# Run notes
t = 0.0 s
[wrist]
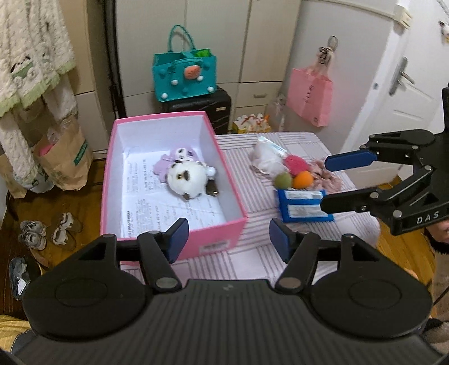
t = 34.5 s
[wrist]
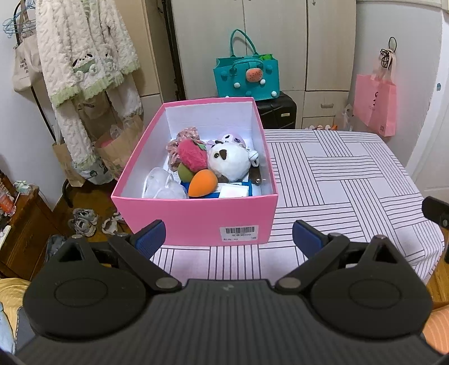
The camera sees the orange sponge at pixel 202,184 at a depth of 34 cm.
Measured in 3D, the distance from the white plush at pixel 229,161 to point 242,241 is 13 cm.
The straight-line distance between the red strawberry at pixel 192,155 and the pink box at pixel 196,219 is 13 cm.
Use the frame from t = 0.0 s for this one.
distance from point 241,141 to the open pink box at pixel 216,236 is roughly 34 cm
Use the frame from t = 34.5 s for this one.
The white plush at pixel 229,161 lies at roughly 35 cm from the camera.
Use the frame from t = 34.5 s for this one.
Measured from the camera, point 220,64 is 95 cm away.
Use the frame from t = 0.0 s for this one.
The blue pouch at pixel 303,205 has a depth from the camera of 43 cm.
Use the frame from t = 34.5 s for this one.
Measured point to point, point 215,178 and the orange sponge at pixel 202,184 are 2 cm apart.
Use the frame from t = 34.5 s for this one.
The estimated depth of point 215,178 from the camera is 35 cm.
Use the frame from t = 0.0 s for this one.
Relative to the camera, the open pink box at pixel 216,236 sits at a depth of 29 cm.
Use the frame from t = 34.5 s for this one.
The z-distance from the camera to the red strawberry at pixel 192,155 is 34 cm.
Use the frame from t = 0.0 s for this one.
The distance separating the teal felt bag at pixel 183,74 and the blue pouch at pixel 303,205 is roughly 77 cm.
